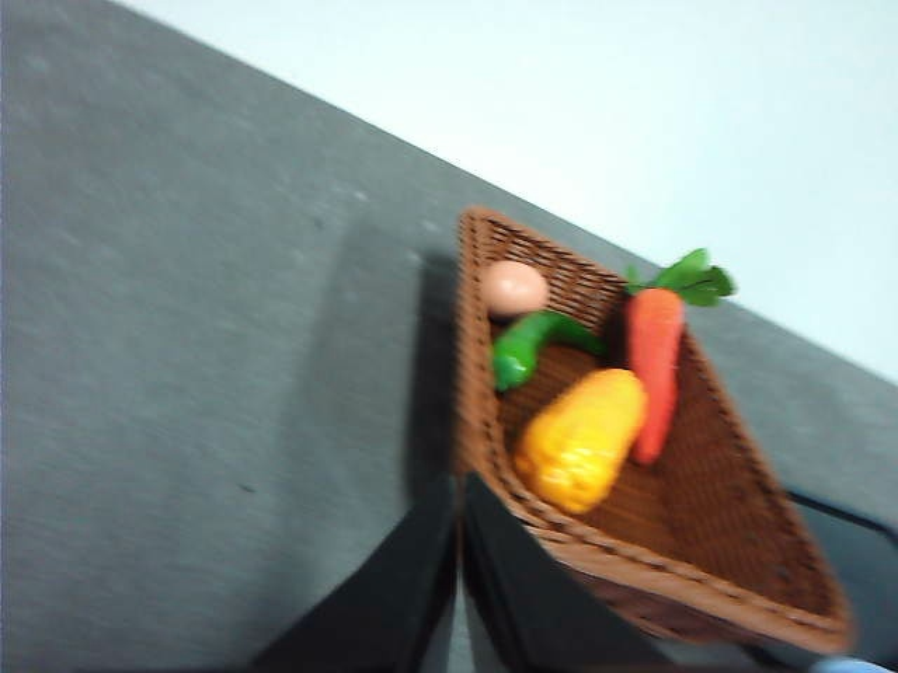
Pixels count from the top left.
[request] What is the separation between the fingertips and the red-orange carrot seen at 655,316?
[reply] 35 cm
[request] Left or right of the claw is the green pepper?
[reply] Right
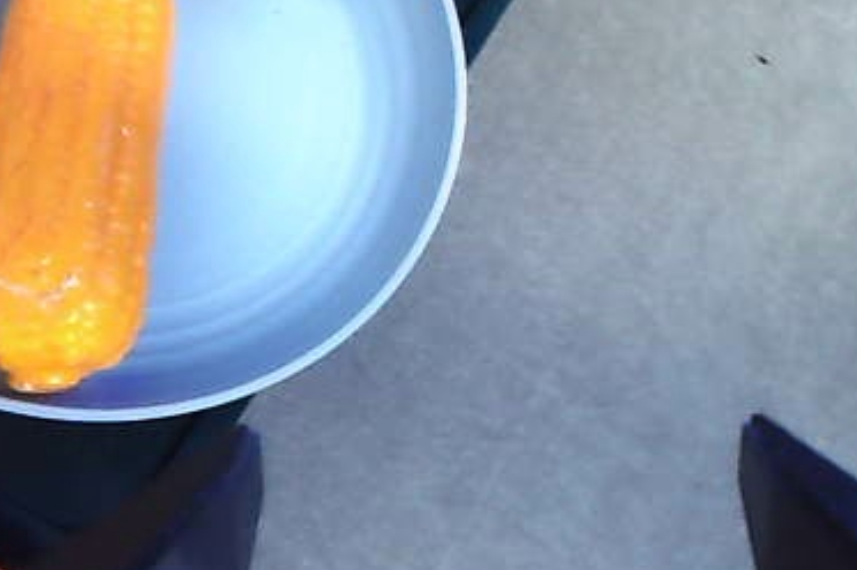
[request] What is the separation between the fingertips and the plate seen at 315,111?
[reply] 24 cm
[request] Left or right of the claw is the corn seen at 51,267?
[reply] Left
